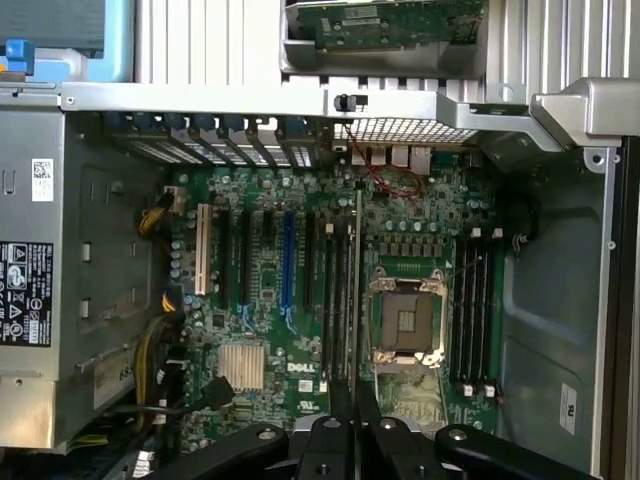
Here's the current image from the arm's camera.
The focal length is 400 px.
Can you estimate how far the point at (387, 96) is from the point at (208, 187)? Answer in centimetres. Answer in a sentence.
The distance of the point at (208, 187) from the point at (387, 96) is about 21.6 centimetres.
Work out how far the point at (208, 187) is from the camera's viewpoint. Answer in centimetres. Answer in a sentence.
The estimated depth of the point at (208, 187) from the camera is 38.3 centimetres.
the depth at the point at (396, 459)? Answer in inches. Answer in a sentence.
The point at (396, 459) is at a depth of 3.4 inches.
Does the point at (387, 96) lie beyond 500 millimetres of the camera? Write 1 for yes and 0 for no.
0
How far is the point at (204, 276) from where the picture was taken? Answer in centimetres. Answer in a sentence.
The distance from the camera to the point at (204, 276) is 37.0 centimetres.
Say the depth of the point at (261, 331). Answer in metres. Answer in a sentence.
The point at (261, 331) has a depth from the camera of 0.385 metres.
